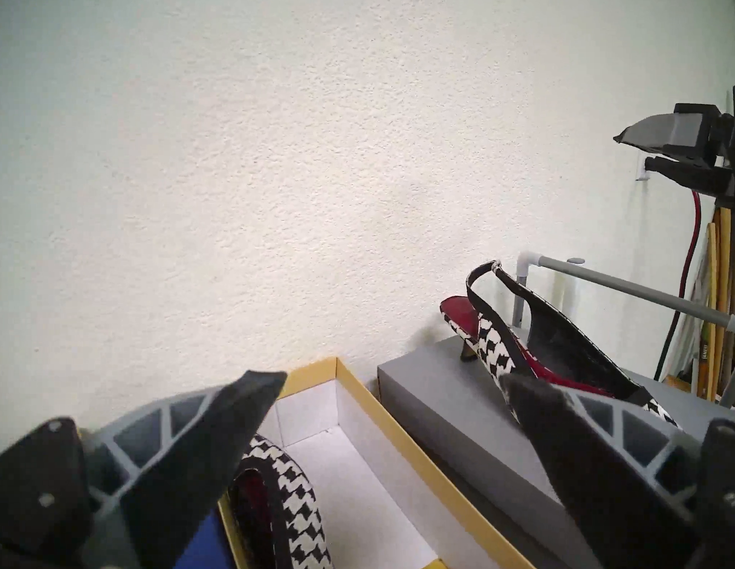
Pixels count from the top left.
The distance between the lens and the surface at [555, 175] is 19.5 inches.
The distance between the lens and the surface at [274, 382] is 4.1 inches.
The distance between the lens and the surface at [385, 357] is 16.8 inches.
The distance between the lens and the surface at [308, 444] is 15.0 inches.
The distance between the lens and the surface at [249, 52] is 10.4 inches.
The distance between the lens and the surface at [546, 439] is 3.3 inches.
